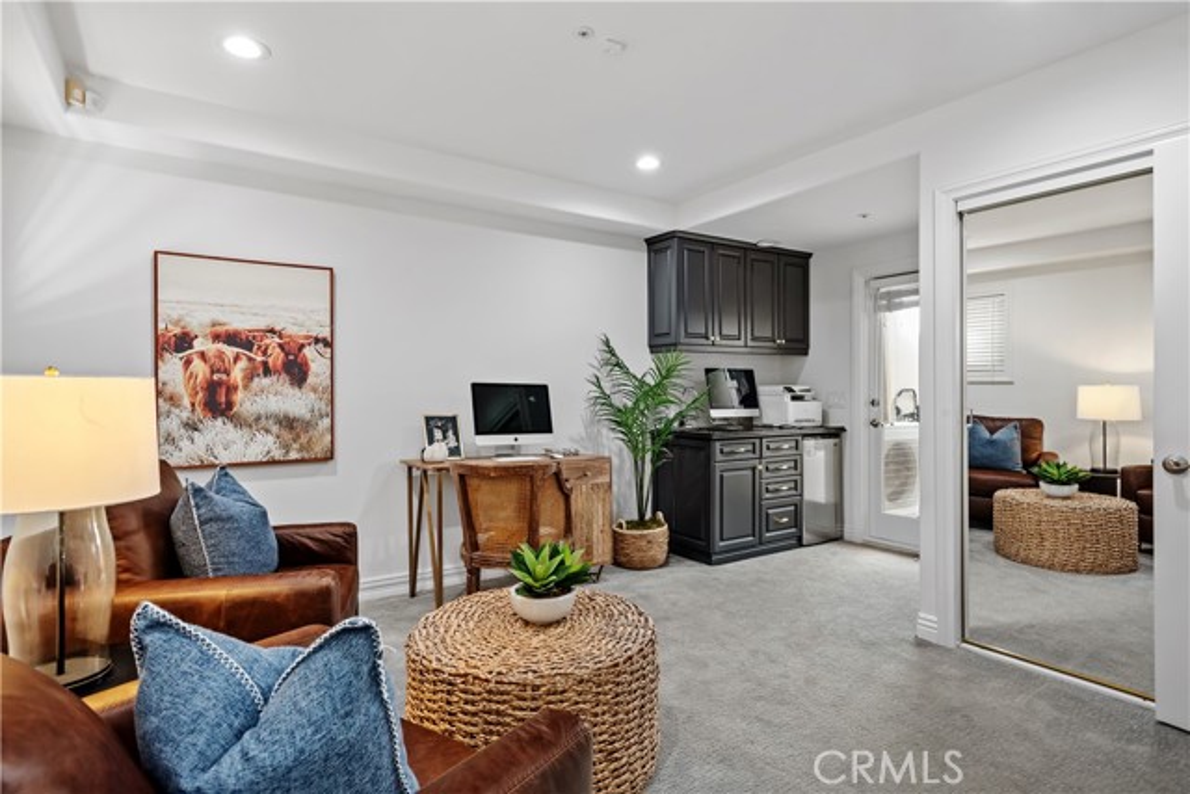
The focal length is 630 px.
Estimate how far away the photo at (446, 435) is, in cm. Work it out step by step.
Endpoints: (449, 414), (449, 457)
Physical size ≈ 25.5 cm
Apparent size = 457 - 414 = 43 px
Depth = focal length × physical size / apparent size = 630 × 25.5 / 43 = 373.6 cm
